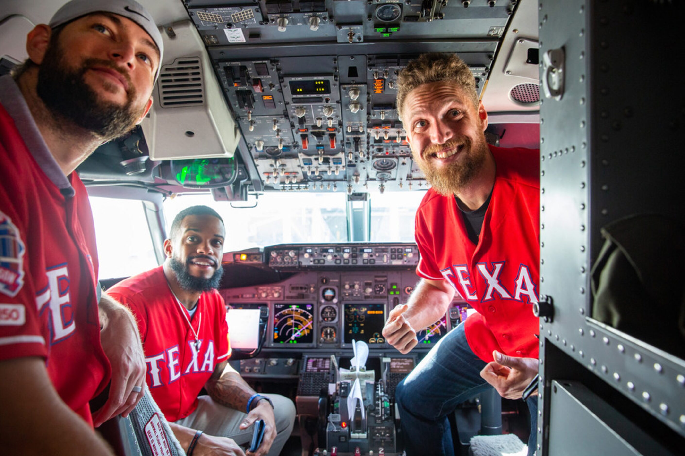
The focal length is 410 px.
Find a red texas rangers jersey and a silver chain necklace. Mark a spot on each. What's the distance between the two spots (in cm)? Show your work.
Red texas rangers jersey: pixel (492, 257), depth ~ 88.0 cm
Silver chain necklace: pixel (187, 320), depth ~ 116.1 cm
Gap in the image plane ~ 78.4 cm
Depth gap = 116.1 - 88.0 = 28.1 cm
Distance = sqrt(gap in the image plane**2 + depth gap**2) = sqrt(78.4**2 + 28.1**2) = 83.3 cm
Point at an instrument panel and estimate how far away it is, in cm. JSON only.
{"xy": [336, 296], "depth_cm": 187.9}
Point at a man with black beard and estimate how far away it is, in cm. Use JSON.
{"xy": [197, 343], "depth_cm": 117.9}
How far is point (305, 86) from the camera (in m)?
1.121
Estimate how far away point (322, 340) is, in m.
1.814
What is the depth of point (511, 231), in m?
0.849
